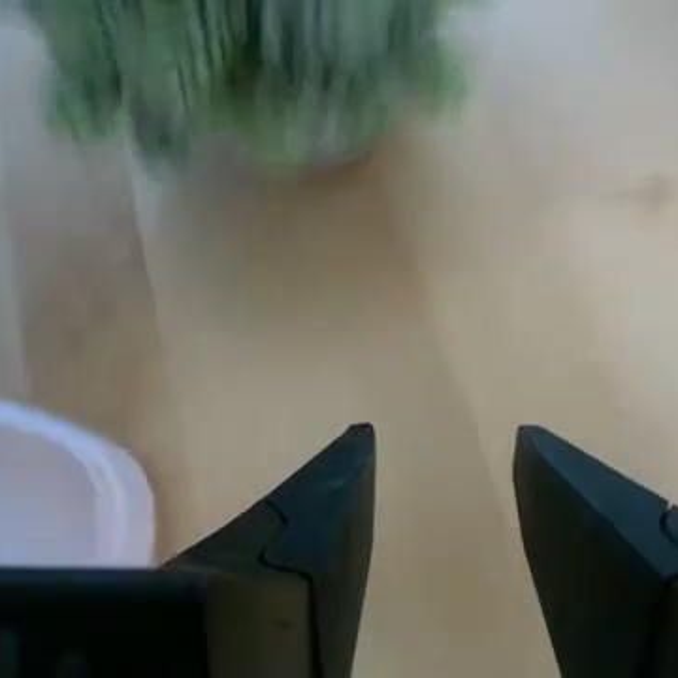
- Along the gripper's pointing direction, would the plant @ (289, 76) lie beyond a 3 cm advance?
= Yes.
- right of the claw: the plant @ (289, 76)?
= No.
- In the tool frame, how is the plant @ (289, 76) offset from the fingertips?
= 3.7 cm left, then 6.6 cm up, then 6.9 cm forward.
